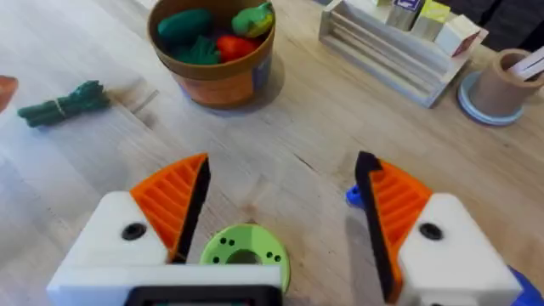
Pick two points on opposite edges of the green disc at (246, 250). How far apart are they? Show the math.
True span ~ 8.0 cm
Edge pixels: (211, 238), (289, 265)
Span in pixels = sqrt((289 - 211)**2 + (265 - 238)**2) = 83 px
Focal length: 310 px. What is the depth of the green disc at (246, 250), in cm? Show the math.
Depth = focal length * true span / span in pixels = 310 * 8.0 / 83 = 29.9 cm
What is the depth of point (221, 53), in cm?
36.6
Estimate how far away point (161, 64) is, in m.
0.44
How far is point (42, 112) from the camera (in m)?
0.38
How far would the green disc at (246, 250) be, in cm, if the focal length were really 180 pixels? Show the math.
Depth = focal length * true span / span in pixels = 180 * 8.0 / 83 = 17.3 cm
